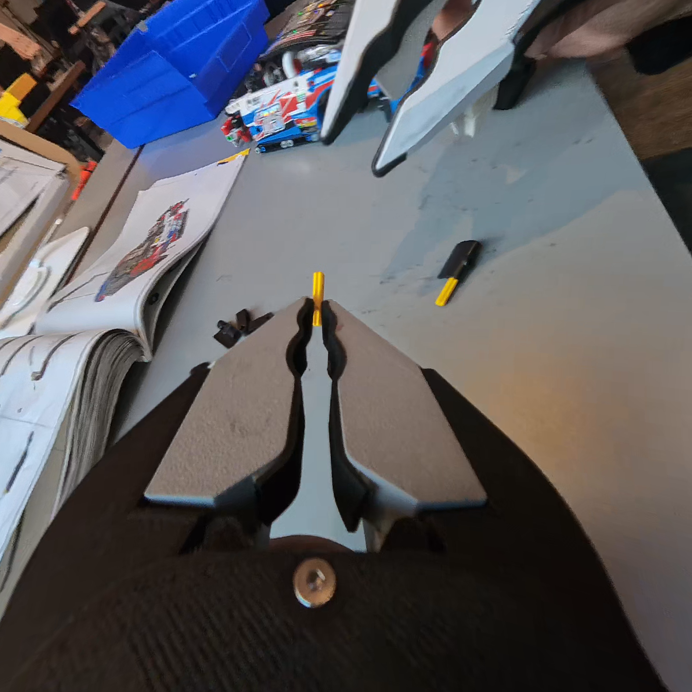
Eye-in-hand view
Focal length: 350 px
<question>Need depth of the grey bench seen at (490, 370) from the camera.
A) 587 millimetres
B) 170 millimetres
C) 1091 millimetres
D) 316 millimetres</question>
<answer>B</answer>
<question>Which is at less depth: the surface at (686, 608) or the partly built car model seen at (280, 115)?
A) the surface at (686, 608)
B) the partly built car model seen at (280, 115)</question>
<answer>A</answer>
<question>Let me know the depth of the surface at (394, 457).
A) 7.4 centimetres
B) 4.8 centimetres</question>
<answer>A</answer>
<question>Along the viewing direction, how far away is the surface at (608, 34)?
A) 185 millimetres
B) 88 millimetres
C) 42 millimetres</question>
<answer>A</answer>
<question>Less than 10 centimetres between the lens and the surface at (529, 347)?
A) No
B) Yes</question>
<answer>A</answer>
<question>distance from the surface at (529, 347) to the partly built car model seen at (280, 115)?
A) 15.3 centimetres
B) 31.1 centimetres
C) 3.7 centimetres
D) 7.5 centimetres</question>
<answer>B</answer>
